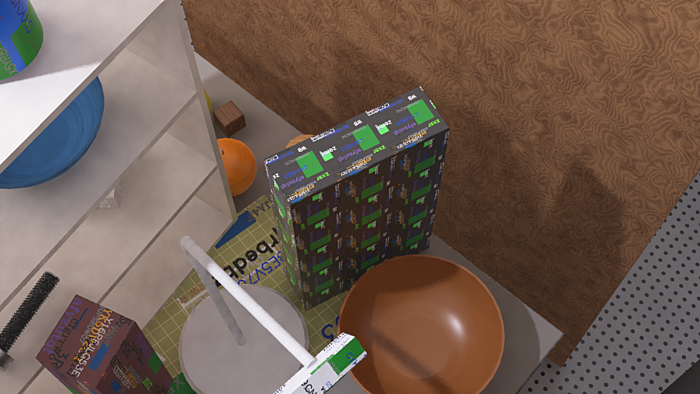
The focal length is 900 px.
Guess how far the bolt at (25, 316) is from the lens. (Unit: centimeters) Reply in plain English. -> The bolt at (25, 316) is at a depth of 95.3 cm.
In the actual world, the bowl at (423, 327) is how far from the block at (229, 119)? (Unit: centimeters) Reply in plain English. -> Measured point to point, the bowl at (423, 327) and the block at (229, 119) are 39.5 cm apart.
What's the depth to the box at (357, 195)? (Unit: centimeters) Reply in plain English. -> By my estimate, the box at (357, 195) is 94.1 cm from the camera.
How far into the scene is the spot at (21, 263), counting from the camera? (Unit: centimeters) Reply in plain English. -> Along the camera's viewing axis, the spot at (21, 263) is 84.3 cm out.
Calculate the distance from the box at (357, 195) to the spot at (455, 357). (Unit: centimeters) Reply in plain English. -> As the crow flies, the box at (357, 195) to the spot at (455, 357) is 29.4 cm.
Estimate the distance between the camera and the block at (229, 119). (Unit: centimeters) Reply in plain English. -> The block at (229, 119) appears at a camera distance of 124.9 cm.
